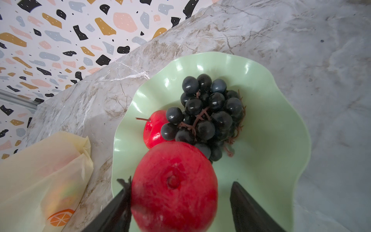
- How should I move — left/right, up/down — so the gripper aims at the red apple at <171, 160>? Round it. Use a full sentence.
- The planar move that aligns the end effector with the red apple at <171, 160> is 1 centimeter left and 3 centimeters up.
